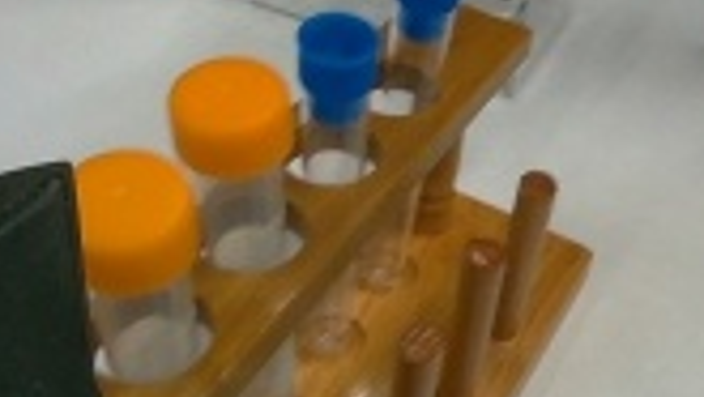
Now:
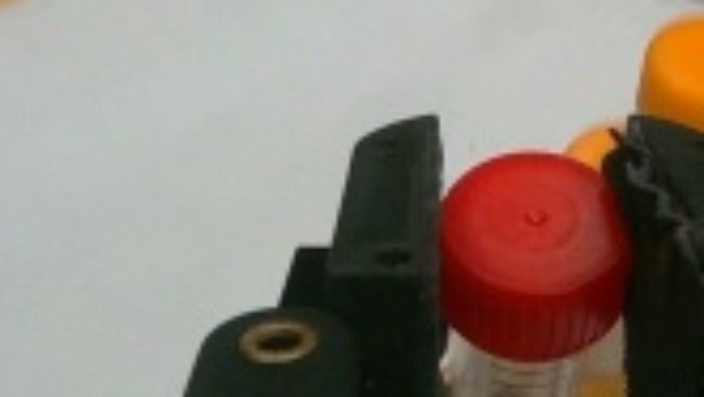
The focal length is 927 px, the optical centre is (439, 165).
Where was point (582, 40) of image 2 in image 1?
hidden
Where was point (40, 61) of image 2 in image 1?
out of view
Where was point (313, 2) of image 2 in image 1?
[20, 65]
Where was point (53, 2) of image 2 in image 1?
out of view
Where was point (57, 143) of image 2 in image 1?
out of view
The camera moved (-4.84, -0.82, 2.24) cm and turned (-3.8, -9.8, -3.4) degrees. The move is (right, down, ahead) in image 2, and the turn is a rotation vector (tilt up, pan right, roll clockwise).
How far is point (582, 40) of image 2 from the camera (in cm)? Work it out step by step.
In image 1: hidden, so can't triangulate
Depth ≈ 34.3 cm
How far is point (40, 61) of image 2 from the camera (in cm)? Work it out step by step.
In image 1: out of view, so can't triangulate
Depth ≈ 32.7 cm
